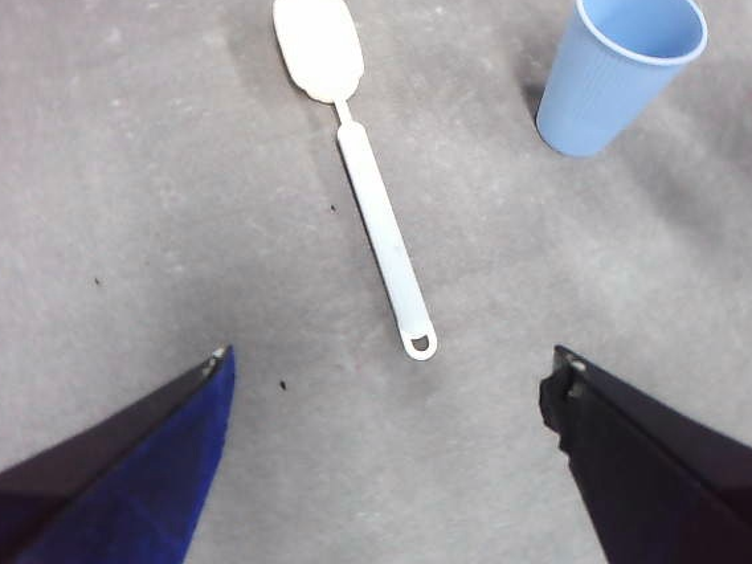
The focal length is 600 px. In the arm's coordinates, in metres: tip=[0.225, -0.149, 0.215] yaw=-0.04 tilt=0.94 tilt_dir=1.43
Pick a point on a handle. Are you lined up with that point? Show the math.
Handle: at (416, 329)
Where the gripper would land if lowered vertically: (340, 521)
Offset right in the image ≈ 0.041 m
Offset up in the image ≈ 0.105 m
Image right, in the arm's axes = (cos(yaw), sin(yaw)) = (cos(-0.04), sin(-0.04)) = (0.999, -0.040)
Image up, in the arm's axes = (-sin(yaw), cos(yaw)) = (0.040, 0.999)
Move = offset right · image right + offset up · image up = 0.041 · (0.999, -0.040) + 0.105 · (0.040, 0.999) = (0.045, 0.103) m
New position = tip + move = (0.225, -0.149) + (0.045, 0.103) = (0.270, -0.046) m
Length of the move = √(0.045² + 0.103²) = 0.112 m
Lined up (within 0.02 m)? 0.112 ≥ 0.02, so no
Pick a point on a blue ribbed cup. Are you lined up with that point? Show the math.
Blue ribbed cup: at (634, 31)
Where the gripper would land if lowered vertically: (340, 521)
Offset right in the image ≈ 0.180 m
Offset up in the image ≈ 0.293 m
Image right, in the arm's axes = (cos(yaw), sin(yaw)) = (cos(-0.04), sin(-0.04)) = (0.999, -0.040)
Image up, in the arm's axes = (-sin(yaw), cos(yaw)) = (0.040, 0.999)
Move = offset right · image right + offset up · image up = 0.180 · (0.999, -0.040) + 0.293 · (0.040, 0.999) = (0.192, 0.286) m
New position = tip + move = (0.225, -0.149) + (0.192, 0.286) = (0.417, 0.137) m
Length of the move = √(0.192² + 0.286²) = 0.344 m
Lined up (within 0.02 m)? 0.344 ≥ 0.02, so no
